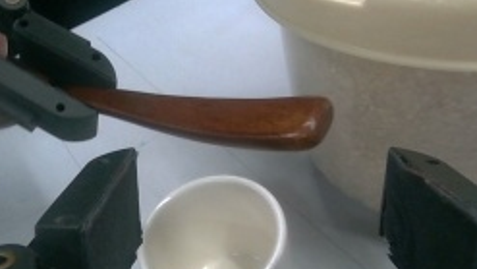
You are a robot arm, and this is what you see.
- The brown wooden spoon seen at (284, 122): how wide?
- 1.3 cm.
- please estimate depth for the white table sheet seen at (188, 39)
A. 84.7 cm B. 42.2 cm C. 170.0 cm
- B. 42.2 cm
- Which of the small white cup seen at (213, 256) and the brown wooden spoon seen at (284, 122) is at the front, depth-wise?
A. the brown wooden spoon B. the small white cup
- A. the brown wooden spoon
